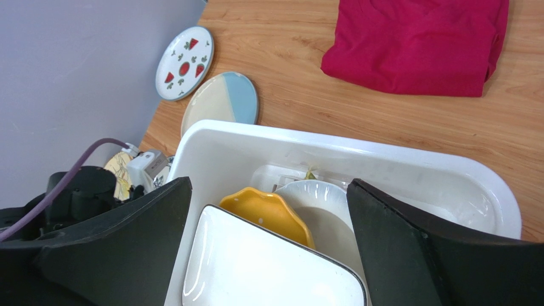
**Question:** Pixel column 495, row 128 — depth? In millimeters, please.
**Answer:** 324 mm

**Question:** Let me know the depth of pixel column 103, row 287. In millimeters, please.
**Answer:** 73 mm

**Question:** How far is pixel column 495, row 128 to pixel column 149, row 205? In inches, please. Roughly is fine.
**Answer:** 15 in

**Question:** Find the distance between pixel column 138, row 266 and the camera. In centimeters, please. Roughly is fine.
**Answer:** 9 cm

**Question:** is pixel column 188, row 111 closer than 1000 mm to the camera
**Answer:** yes

